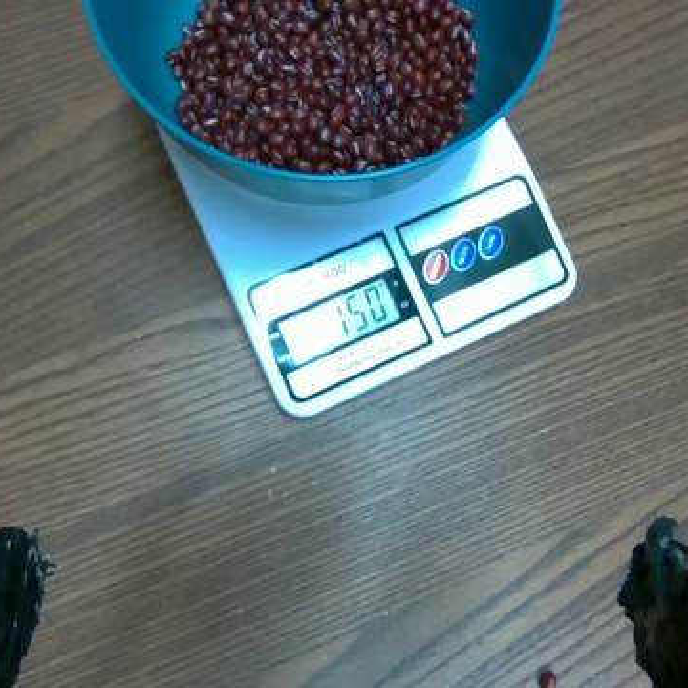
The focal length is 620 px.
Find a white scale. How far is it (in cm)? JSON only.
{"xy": [373, 283], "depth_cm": 28.1}
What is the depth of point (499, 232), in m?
0.289
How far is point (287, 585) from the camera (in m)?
0.273
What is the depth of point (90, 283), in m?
0.292
